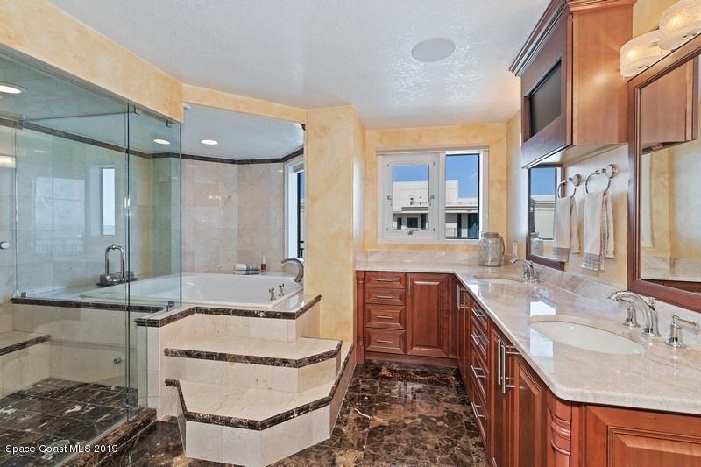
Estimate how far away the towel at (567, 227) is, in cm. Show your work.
Endpoints: (566, 196), (566, 259)
Physical size: about 35.7 cm
Size in pixels = 259 - 196 = 63 px
Focal length: about 290 px
Distance from the camera = focal length * physical size / size in pixels = 290 * 35.7 / 63 = 164.3 cm
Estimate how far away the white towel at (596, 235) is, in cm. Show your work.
Endpoints: (600, 190), (598, 271)
Physical size: about 37.3 cm
Size in pixels = sqrt((600 - 598)^2 + (271 - 190)^2) = 81 px
Distance from the camera = focal length * physical size / size in pixels = 290 * 37.3 / 81 = 133.5 cm
